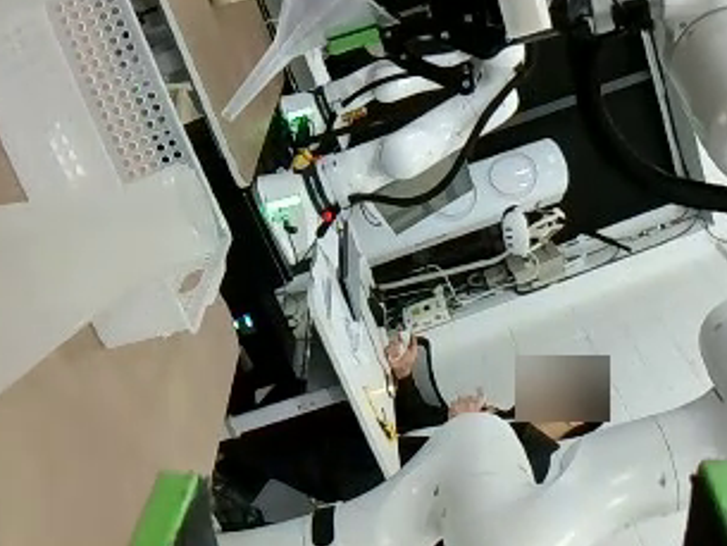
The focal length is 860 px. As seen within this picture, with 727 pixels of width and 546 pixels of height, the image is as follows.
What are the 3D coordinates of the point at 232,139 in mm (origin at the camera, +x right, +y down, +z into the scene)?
(-286, -286, 1842)

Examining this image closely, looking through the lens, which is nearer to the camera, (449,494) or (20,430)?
(20,430)

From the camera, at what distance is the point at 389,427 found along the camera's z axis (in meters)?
2.419

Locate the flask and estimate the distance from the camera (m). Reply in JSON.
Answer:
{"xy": [29, 292], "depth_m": 0.414}

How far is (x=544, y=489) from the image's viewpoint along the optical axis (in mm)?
808

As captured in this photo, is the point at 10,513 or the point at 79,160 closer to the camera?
the point at 10,513

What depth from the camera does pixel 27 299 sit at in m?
0.416

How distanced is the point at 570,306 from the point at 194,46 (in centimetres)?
350.2

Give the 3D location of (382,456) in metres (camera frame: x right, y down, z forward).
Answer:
(0.044, 0.474, 2.204)

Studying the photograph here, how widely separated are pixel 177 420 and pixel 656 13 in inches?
19.84

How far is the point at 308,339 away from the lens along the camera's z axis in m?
2.608

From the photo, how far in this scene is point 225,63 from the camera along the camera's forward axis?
77.01 inches

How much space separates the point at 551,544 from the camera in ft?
2.523

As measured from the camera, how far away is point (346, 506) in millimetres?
905

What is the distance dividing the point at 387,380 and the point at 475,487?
1836mm

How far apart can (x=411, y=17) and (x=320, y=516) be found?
1.802ft

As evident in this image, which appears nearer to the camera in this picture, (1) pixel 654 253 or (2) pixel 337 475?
(2) pixel 337 475

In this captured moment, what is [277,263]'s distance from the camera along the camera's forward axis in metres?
2.033
